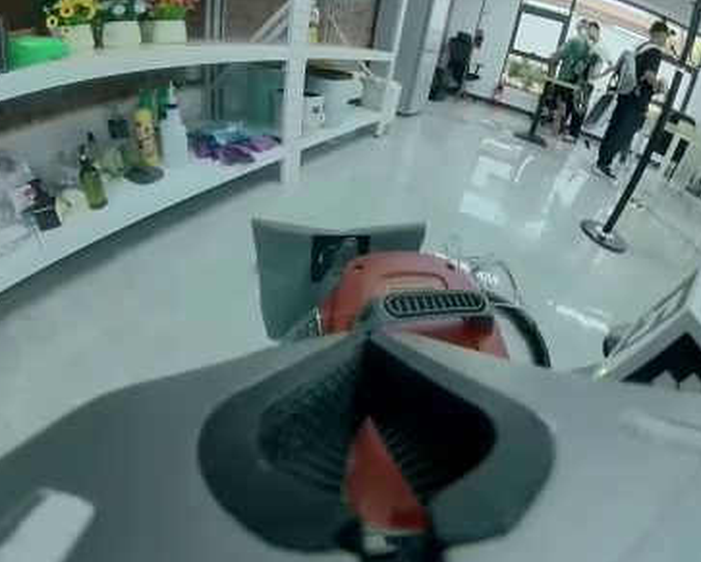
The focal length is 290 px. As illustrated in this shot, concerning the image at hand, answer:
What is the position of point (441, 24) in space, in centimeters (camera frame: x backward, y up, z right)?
(-194.7, 234.1, 85.1)

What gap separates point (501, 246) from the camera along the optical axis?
3.684ft

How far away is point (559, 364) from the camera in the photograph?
751mm

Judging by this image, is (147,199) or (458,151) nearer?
(147,199)

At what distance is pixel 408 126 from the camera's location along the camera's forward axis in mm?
2229

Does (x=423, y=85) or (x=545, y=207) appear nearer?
(x=545, y=207)

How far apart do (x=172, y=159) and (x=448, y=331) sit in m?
1.034

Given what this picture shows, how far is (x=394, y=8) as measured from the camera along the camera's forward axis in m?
1.772

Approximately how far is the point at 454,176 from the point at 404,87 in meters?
1.322

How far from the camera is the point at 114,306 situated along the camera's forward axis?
0.692m

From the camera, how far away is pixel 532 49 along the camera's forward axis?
330.8 cm

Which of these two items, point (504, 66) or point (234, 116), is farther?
point (504, 66)

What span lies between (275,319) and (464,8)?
5.608m

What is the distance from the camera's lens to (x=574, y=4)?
8.303 ft

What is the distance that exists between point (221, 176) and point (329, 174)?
1.916 ft

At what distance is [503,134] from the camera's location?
2.597 metres

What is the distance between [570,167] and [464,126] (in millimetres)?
1129

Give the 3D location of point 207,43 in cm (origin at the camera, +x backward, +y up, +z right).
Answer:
(-77.7, 83.0, -54.8)

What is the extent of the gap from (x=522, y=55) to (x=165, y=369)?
5.819 metres

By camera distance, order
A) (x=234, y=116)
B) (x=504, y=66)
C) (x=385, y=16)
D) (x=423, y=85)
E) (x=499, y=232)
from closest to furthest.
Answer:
(x=499, y=232)
(x=234, y=116)
(x=385, y=16)
(x=423, y=85)
(x=504, y=66)

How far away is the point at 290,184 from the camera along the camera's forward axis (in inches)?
49.44

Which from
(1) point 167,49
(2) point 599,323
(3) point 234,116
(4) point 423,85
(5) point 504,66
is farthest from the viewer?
(5) point 504,66

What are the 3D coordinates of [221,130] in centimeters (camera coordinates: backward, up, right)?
(-95.2, 54.5, -50.1)
